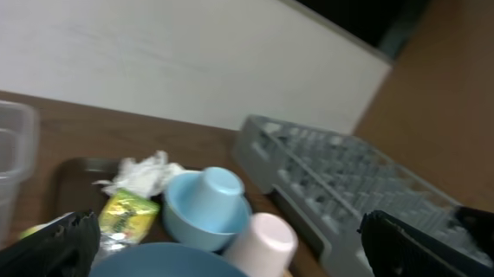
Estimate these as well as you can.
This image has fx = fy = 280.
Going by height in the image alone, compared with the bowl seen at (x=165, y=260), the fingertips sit higher.
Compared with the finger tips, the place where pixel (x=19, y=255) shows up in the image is lower.
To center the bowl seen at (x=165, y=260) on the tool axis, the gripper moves 6.6 centimeters to the left and 17.7 centimeters down.
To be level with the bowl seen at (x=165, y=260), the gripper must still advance 12.5 centimeters.
